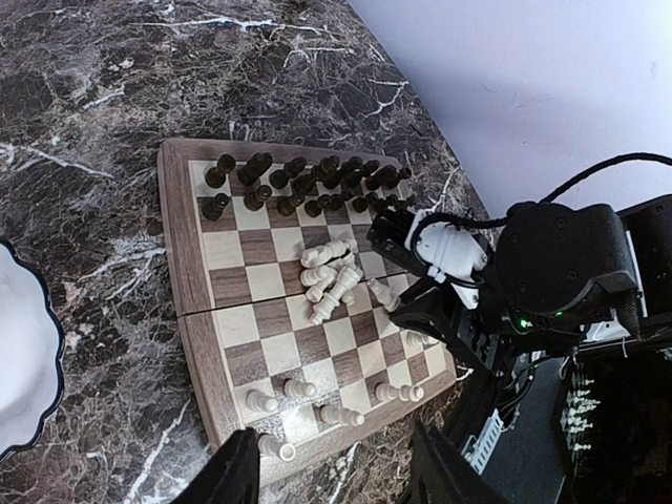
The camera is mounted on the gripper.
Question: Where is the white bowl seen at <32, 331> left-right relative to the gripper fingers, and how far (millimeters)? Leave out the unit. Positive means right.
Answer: -200

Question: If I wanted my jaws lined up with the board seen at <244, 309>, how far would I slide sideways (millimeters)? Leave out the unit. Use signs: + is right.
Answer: -66

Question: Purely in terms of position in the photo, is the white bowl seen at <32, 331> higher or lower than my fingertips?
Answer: higher

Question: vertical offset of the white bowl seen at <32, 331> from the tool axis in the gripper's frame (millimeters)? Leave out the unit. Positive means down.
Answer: 34

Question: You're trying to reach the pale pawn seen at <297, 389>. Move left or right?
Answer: left

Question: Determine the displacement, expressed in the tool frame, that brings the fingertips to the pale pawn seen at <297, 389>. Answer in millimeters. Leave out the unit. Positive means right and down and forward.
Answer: [-25, 112, 133]

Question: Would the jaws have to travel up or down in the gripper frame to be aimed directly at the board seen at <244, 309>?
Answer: down

